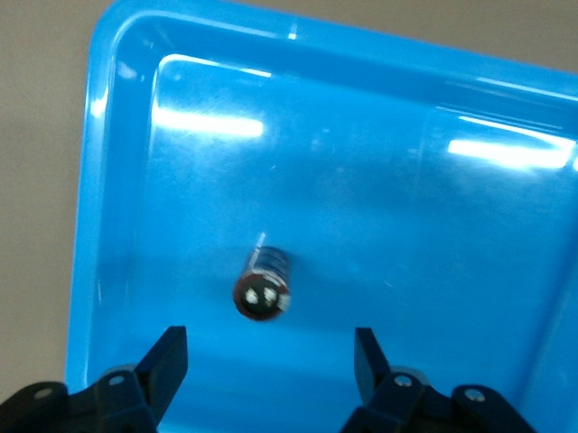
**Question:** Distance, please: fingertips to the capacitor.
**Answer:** From the end effector fingertips to the capacitor it is 3.2 centimetres.

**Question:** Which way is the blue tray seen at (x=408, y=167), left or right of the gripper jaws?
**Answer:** Measured against the claw, the blue tray lies right.

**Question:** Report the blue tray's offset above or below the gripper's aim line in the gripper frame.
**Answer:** For the arm to point straight at the blue tray, its up/down shift in the gripper's own frame is 9.0 centimetres up.

